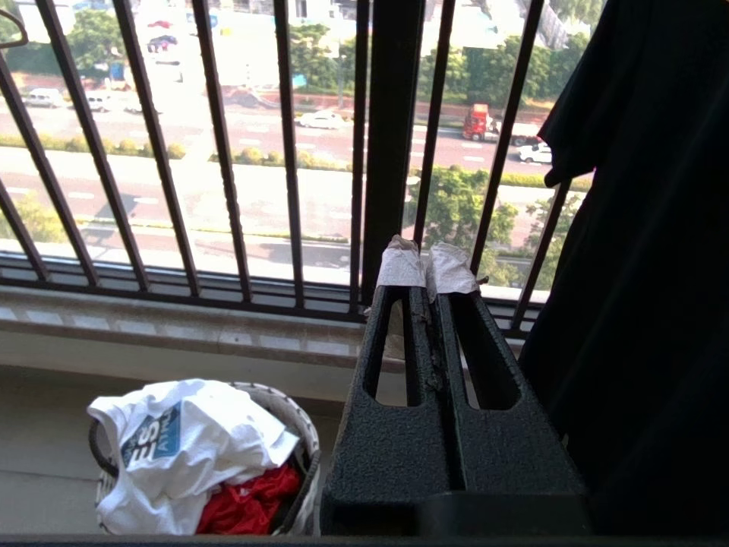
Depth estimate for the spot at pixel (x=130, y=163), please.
101.2 cm
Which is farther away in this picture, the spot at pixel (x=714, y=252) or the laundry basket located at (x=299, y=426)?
the laundry basket located at (x=299, y=426)
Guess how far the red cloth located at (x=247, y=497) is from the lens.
82.0 cm
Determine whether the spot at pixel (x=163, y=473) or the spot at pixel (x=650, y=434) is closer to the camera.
the spot at pixel (x=650, y=434)
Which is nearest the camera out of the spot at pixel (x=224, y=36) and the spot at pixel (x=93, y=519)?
the spot at pixel (x=224, y=36)
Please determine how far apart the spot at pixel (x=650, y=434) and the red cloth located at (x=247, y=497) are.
62.4 cm
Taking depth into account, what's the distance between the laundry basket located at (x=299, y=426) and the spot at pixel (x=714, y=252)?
76.2 cm
